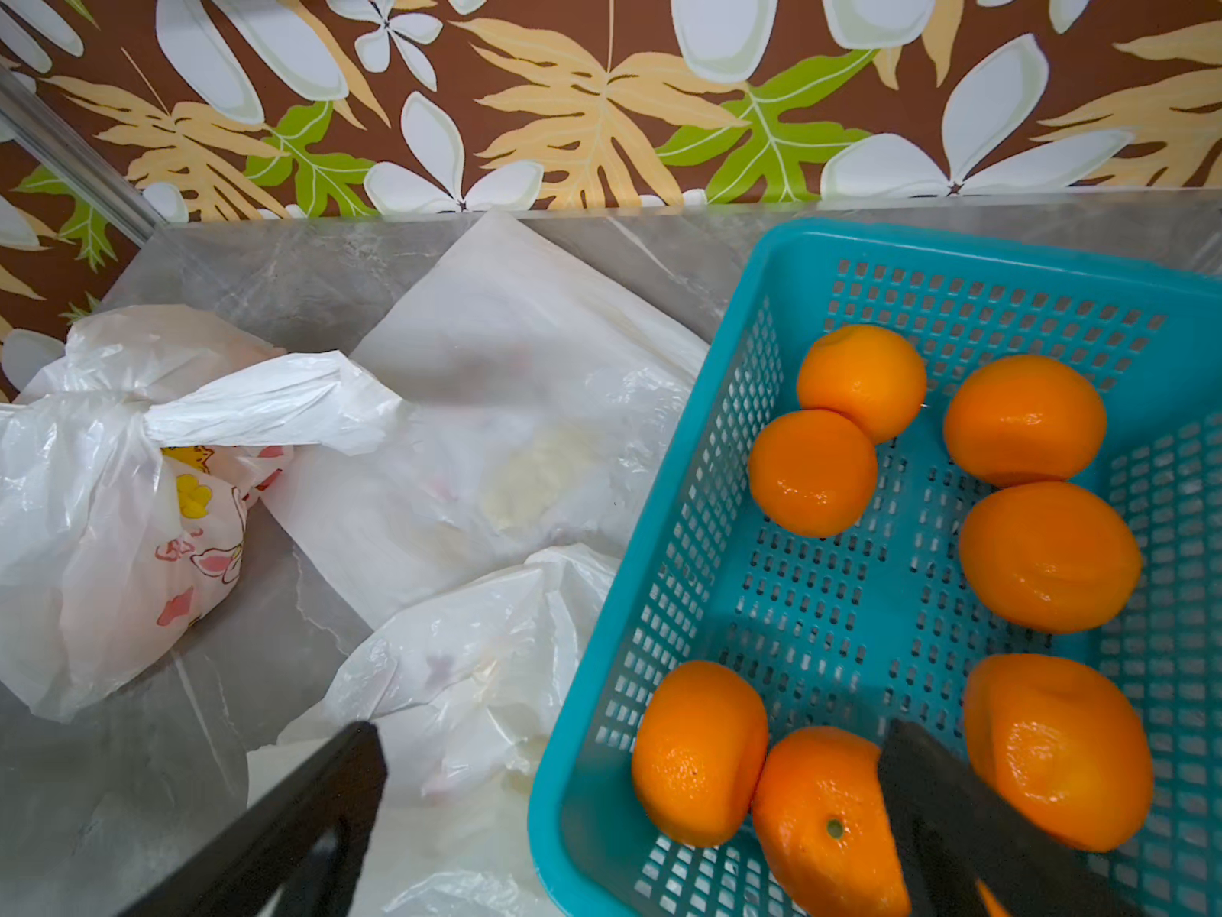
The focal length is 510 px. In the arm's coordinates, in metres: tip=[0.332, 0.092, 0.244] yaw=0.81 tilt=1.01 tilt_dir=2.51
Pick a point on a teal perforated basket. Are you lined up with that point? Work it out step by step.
Teal perforated basket: at (1010, 255)
Spot straight below the gripper: (697, 770)
Offset right in the image ≈ 0.187 m
Offset up in the image ≈ 0.227 m
Image right, in the arm's axes = (cos(yaw), sin(yaw)) = (cos(0.81), sin(0.81)) = (0.689, 0.724)
Image up, in the arm's axes = (-sin(yaw), cos(yaw)) = (-0.724, 0.689)
Move = offset right × image right + offset up × image up = 0.187 × (0.689, 0.724) + 0.227 × (-0.724, 0.689) = (-0.036, 0.292) m
Goal = tip + move = (0.332, 0.092) + (-0.036, 0.292) = (0.296, 0.384) m
Length of the move = √((-0.036)² + 0.292²) = 0.294 m
Lined up (within 0.02 m)? 0.294 ≥ 0.02, so no
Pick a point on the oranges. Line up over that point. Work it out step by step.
Oranges: at (1049, 555)
Spot straight below the gripper: (697, 770)
Offset right in the image ≈ 0.179 m
Offset up in the image ≈ 0.089 m
Image right, in the arm's axes = (cos(yaw), sin(yaw)) = (cos(0.81), sin(0.81)) = (0.689, 0.724)
Image up, in the arm's axes = (-sin(yaw), cos(yaw)) = (-0.724, 0.689)
Move = offset right × image right + offset up × image up = 0.179 × (0.689, 0.724) + 0.089 × (-0.724, 0.689) = (0.059, 0.191) m
Goal = tip + move = (0.332, 0.092) + (0.059, 0.191) = (0.391, 0.283) m
Length of the move = √(0.059² + 0.191²) = 0.200 m
Lined up to begin with (within 0.02 m)? 0.200 ≥ 0.02, so no
